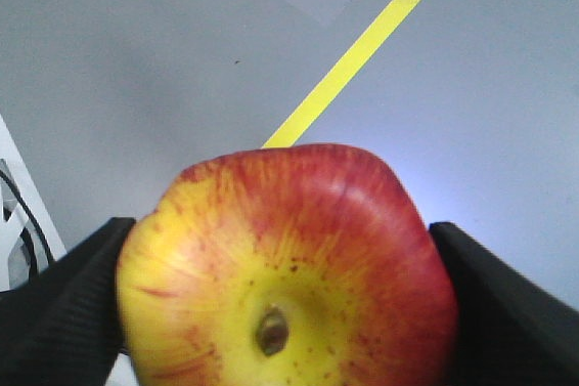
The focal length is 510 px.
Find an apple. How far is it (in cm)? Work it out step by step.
Pixel: (282, 269)
Edges: (117, 268), (443, 268)
Span in pixels = 443 - 117 = 326 px
Actual span ~ 6.5 cm
Distance = focal length * actual span / span in pixels = 510 * 6.5 / 326 = 10.2 cm
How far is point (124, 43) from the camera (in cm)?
139.1
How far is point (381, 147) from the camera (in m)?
1.115
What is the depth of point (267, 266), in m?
0.099
